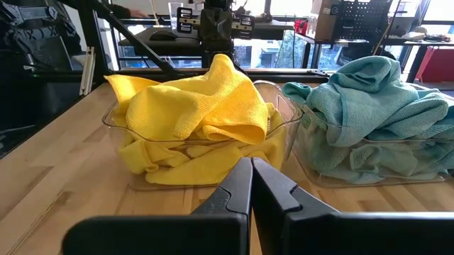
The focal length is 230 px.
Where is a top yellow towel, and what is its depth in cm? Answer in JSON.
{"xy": [210, 105], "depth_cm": 27.6}
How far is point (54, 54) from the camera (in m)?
0.779
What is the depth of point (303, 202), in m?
0.064
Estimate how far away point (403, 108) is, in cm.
29.5
